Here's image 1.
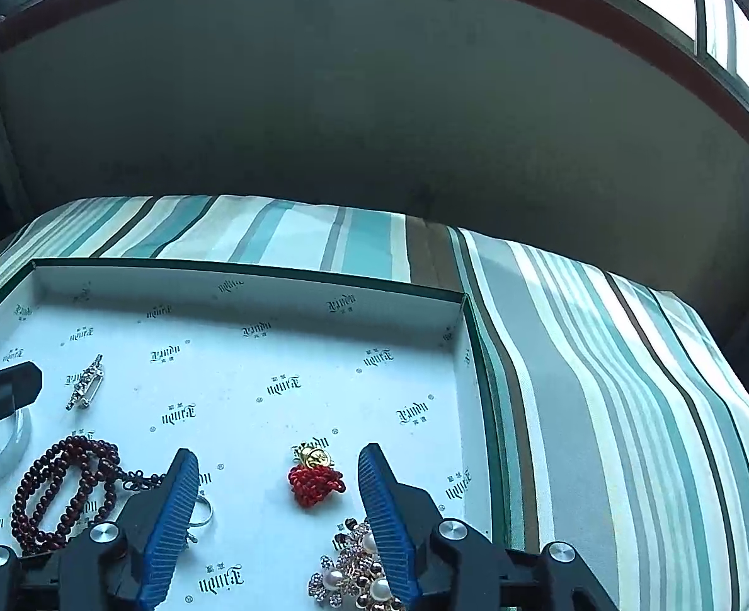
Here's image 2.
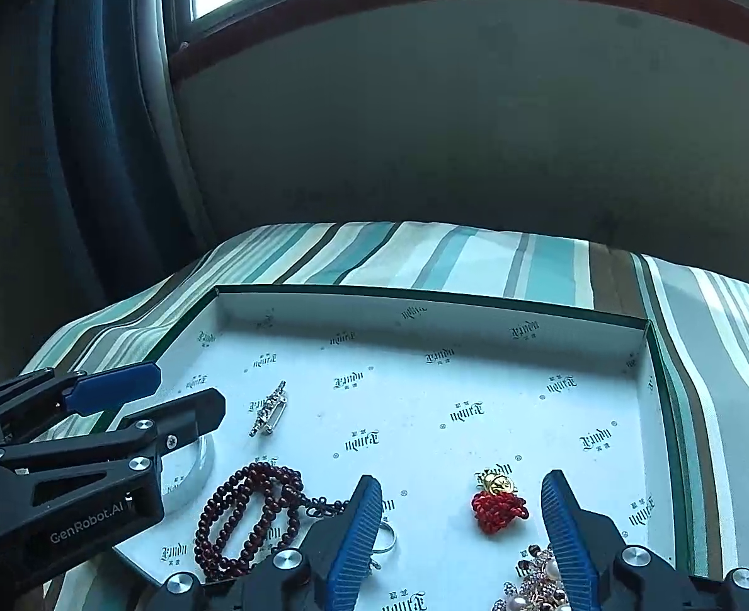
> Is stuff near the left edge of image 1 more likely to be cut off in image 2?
no
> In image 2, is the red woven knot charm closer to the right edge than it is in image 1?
yes
